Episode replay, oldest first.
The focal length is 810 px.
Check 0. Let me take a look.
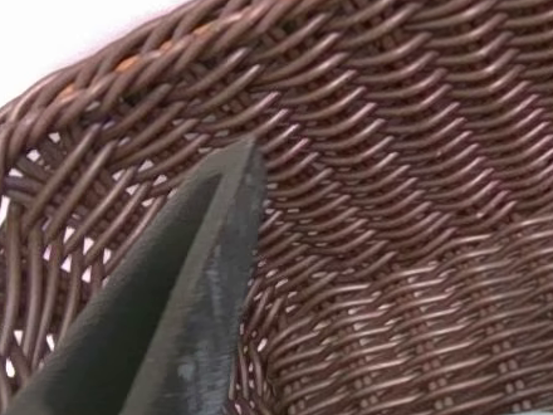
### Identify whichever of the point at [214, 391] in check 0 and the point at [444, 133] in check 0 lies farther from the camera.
I'd go with the point at [444, 133] in check 0.

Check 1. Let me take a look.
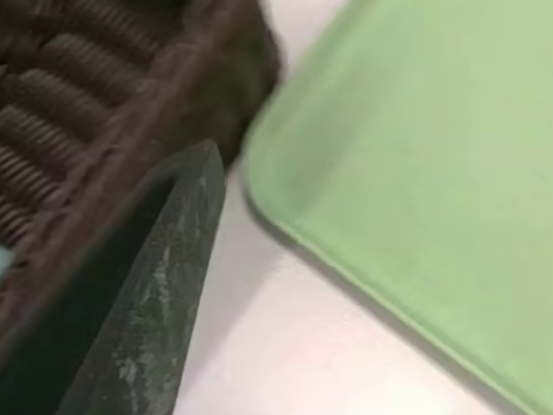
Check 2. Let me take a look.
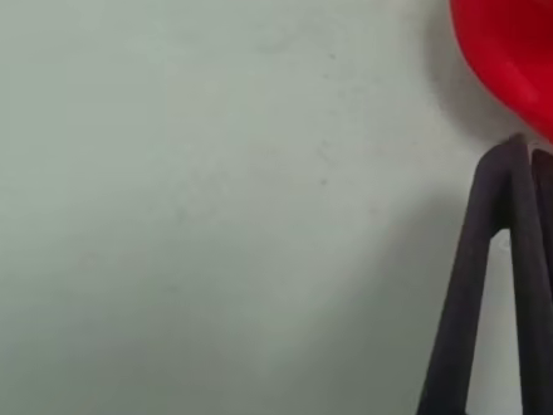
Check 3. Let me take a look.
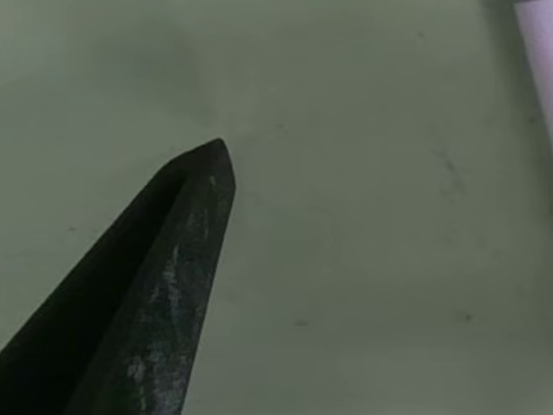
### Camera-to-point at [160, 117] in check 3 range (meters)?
About 0.137 metres.

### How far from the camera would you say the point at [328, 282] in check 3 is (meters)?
0.139 metres, roughly.

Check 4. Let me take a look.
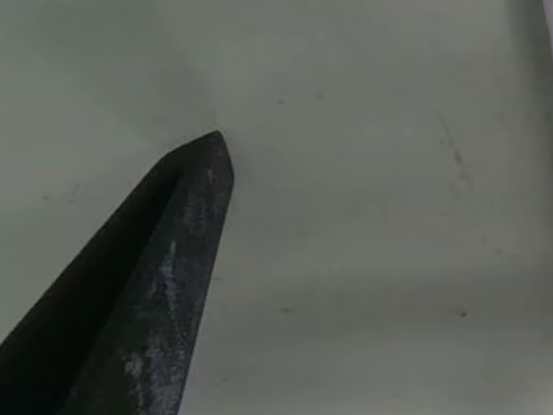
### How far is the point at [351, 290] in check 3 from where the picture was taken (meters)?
Somewhere near 0.138 metres.

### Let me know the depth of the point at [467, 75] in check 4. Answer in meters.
I'd say 0.118 metres.

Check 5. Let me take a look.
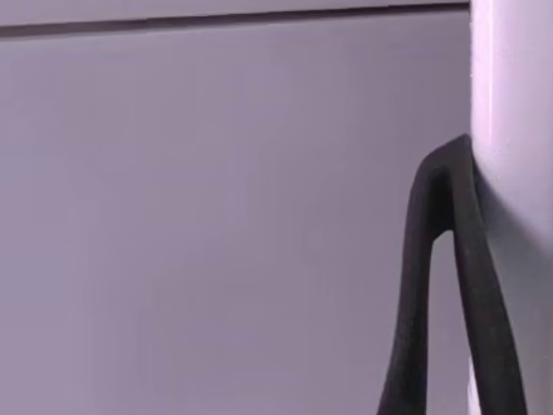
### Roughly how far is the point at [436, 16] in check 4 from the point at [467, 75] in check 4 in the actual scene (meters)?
About 0.010 metres.

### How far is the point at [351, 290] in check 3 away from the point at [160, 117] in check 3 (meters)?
About 0.042 metres apart.

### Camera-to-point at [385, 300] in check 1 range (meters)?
That's 0.321 metres.

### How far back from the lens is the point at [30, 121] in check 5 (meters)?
About 0.260 metres from the camera.

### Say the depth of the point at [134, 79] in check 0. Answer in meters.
About 0.198 metres from the camera.

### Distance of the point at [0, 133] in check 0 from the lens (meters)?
Looks like 0.207 metres.

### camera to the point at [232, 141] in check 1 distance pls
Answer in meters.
It's roughly 0.366 metres from the lens.

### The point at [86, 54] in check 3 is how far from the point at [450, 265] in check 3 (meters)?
I get 0.067 metres.

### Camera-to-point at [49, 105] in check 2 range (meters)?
0.167 metres.

